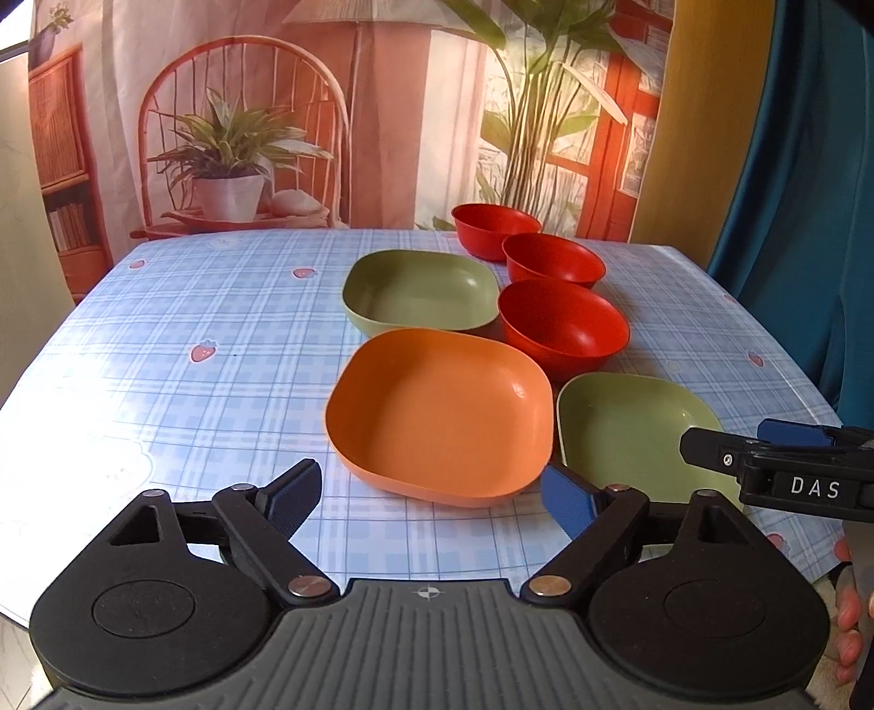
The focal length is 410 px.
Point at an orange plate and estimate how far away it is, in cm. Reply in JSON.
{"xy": [443, 409], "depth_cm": 28.8}
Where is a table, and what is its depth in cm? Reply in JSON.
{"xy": [191, 329], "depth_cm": 34.4}
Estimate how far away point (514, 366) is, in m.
0.30
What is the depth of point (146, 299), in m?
0.38
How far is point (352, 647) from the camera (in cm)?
4.6
